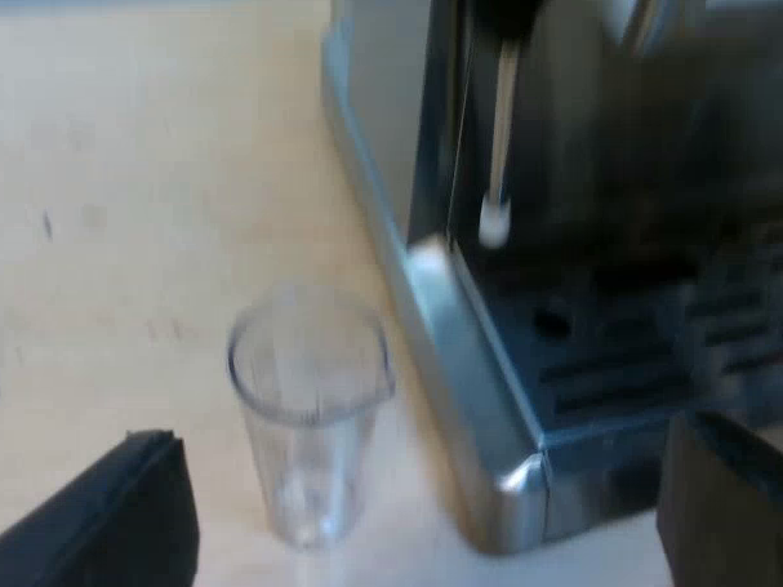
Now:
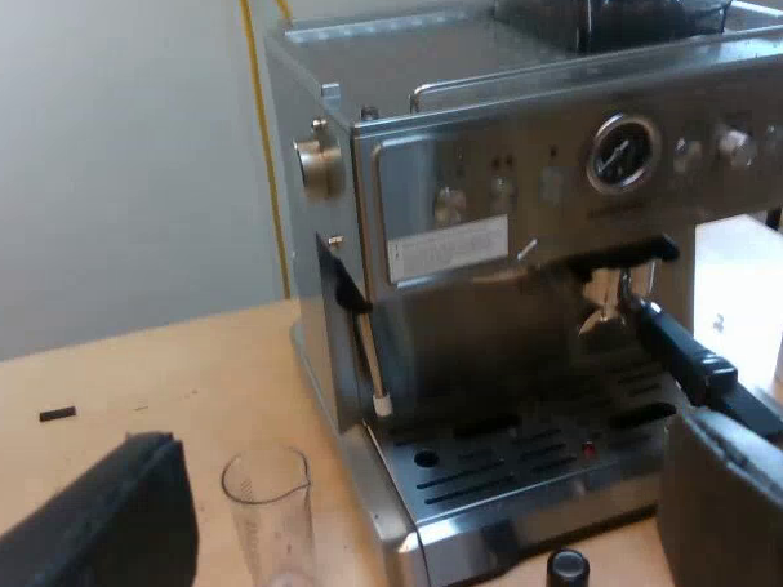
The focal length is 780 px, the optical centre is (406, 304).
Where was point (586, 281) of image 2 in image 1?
out of view
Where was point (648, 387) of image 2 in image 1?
out of view
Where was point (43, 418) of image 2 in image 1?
out of view
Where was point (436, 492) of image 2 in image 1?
[570, 390]
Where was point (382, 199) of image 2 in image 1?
out of view
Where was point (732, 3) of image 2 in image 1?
out of view
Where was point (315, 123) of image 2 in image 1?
out of view
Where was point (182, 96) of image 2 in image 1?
out of view
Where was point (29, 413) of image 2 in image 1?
out of view
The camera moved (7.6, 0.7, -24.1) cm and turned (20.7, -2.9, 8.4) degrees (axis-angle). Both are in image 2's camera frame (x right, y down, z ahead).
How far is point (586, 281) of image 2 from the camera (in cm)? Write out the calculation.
Match in image 1: out of view, so can't triangulate
Depth ≈ 53.8 cm
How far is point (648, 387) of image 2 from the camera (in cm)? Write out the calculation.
Match in image 1: out of view, so can't triangulate
Depth ≈ 61.4 cm
